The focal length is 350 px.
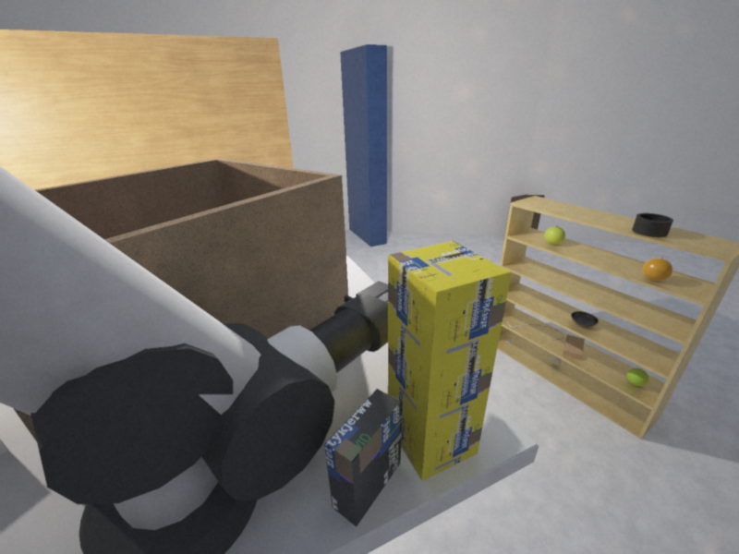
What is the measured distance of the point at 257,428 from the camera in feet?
0.818

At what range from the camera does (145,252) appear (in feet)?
1.033

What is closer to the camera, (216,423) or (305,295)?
(216,423)

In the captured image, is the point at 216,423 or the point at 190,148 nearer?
the point at 216,423

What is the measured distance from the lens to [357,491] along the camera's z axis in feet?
0.920

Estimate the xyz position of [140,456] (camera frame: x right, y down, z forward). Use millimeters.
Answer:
(-139, 109, 215)

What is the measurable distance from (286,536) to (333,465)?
3.18 inches

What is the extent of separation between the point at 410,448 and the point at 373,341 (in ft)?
0.370

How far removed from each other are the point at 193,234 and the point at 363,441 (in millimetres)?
250

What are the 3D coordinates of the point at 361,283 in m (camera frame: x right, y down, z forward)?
(-0.015, 0.012, 0.676)

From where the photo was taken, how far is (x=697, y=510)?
105.2cm

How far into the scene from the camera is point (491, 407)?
0.406m

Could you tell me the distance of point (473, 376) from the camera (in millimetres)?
294

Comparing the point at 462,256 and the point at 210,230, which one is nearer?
the point at 462,256

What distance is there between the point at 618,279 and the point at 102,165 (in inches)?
107.13

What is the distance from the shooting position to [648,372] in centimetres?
155.6

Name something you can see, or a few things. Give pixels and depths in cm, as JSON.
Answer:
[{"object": "box", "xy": [364, 455], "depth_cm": 27.2}]

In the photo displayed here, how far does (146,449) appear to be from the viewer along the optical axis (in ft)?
0.707
